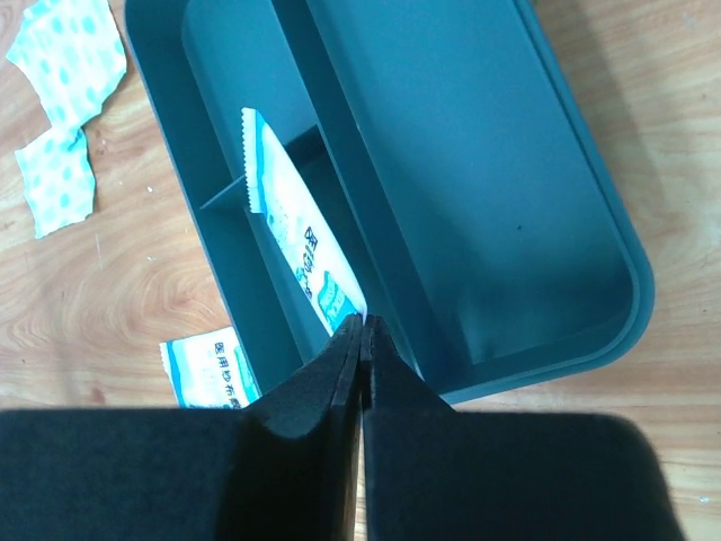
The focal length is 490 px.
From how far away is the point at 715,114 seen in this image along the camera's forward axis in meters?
0.128

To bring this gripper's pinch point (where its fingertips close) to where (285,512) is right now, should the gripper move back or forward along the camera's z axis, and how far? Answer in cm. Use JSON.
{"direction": "back", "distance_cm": 9.9}

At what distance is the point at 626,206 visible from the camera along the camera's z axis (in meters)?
0.144

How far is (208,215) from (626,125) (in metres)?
0.166

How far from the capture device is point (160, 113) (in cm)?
21.9

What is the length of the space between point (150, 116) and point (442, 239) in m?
0.185

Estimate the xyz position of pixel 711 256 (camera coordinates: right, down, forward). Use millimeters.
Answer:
(101, -4, 133)

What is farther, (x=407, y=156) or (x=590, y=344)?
(x=407, y=156)

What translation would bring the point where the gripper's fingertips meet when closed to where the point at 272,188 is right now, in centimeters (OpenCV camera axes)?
(-3.3, -4.8, 2.6)

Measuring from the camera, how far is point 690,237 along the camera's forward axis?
13.6 centimetres

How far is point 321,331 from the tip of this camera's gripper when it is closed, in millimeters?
68

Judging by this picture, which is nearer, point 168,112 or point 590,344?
point 590,344

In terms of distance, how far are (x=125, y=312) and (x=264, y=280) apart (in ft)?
0.442

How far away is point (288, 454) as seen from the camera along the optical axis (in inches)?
1.70

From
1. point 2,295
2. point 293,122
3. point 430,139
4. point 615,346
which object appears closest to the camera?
point 615,346

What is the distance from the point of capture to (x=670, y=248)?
139 mm

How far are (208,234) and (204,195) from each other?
1.9cm

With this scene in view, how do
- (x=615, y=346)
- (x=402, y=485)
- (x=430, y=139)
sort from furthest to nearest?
1. (x=430, y=139)
2. (x=615, y=346)
3. (x=402, y=485)

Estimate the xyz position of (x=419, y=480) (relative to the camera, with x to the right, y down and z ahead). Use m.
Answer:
(0.004, 0.013, 0.031)

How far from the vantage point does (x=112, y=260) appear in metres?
0.309

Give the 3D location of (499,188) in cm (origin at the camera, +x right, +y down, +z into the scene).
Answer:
(4.8, -2.8, 16.4)

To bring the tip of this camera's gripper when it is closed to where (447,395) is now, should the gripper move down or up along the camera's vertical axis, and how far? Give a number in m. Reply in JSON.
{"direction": "down", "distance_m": 0.023}

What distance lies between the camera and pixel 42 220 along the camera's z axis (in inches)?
13.79

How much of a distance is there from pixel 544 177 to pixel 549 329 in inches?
1.99

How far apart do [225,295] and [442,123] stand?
0.376 feet

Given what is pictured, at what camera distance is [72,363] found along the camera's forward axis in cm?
35.9

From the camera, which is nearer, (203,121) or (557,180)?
(557,180)
